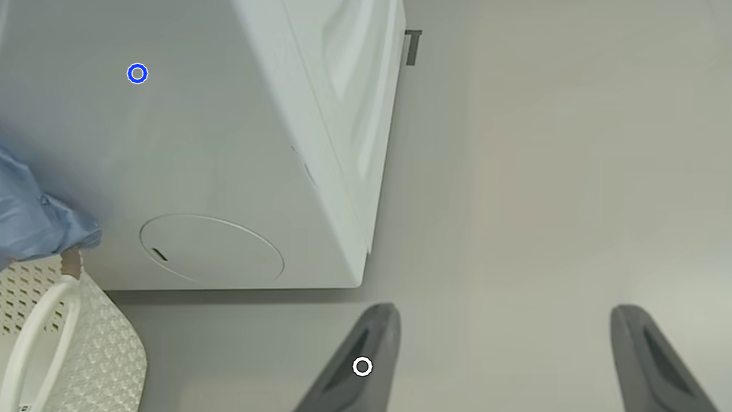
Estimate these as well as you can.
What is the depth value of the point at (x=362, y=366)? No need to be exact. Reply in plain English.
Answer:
It's roughly 4 inches from the lens.
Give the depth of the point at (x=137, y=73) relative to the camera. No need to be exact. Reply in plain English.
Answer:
It's about 14 inches away.
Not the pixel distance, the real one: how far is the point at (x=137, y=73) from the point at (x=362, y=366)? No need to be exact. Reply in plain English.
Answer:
13 inches
